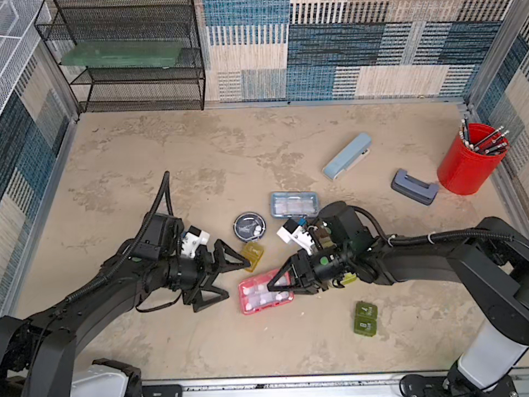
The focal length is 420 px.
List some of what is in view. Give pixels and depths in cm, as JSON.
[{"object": "round dark blue pillbox", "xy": [249, 227], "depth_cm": 97.2}, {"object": "small green two-compartment pillbox", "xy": [364, 323], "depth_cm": 82.1}, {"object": "red pen cup", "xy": [476, 155], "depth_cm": 91.7}, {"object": "black wire mesh shelf", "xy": [130, 49], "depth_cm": 110.0}]
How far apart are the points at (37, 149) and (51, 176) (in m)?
0.10
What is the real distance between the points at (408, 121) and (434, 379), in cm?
66.1
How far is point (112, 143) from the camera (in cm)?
115.7
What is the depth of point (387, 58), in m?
1.17
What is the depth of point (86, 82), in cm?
118.3
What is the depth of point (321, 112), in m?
1.23
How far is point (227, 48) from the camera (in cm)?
113.2
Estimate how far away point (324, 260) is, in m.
0.79
